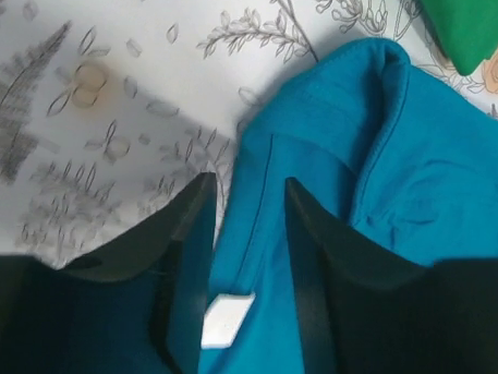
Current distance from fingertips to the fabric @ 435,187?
~4.4 inches
